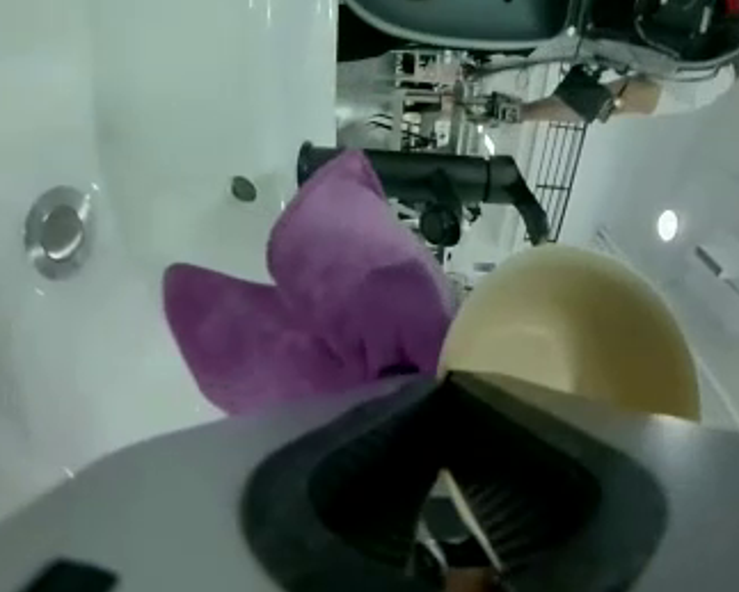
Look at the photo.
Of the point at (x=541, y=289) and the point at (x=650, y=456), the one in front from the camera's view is the point at (x=650, y=456).
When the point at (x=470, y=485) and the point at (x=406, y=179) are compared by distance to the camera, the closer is the point at (x=470, y=485).
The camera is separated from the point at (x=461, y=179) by 238mm.
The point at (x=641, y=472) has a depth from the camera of 51mm.
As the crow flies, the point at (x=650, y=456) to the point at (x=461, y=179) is 221mm.
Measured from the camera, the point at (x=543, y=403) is 84mm away.
